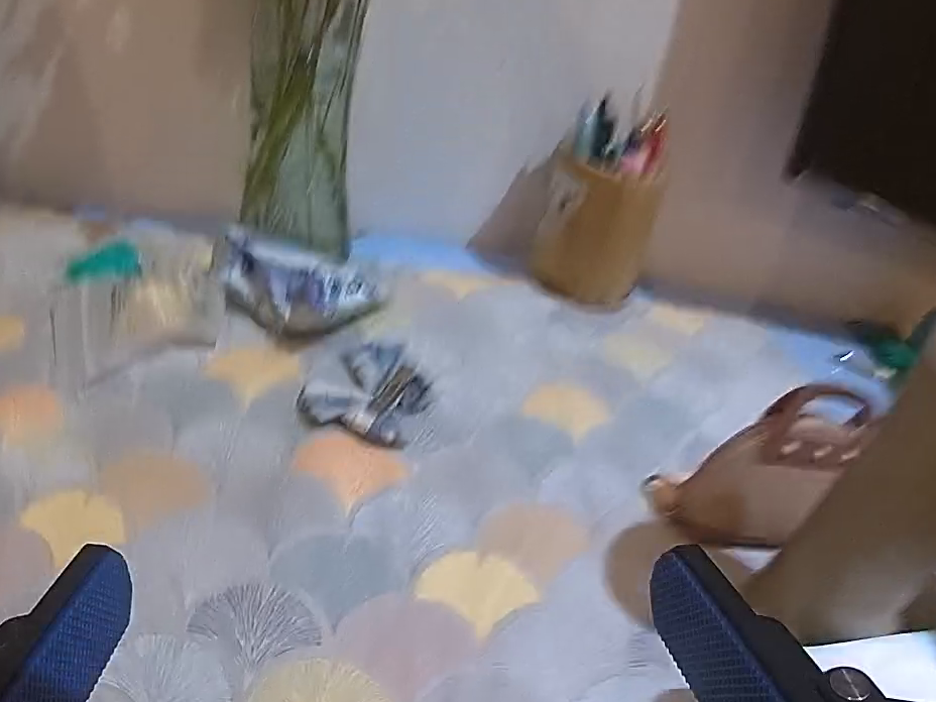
> What distance separates the soft cloth at <370, 386> from the camera? (in m) Leave out the unit.
0.365
> teleop here, will the soft cloth at <370, 386> fit between the pads at 0.2 meters open? Reply YES or NO.
YES
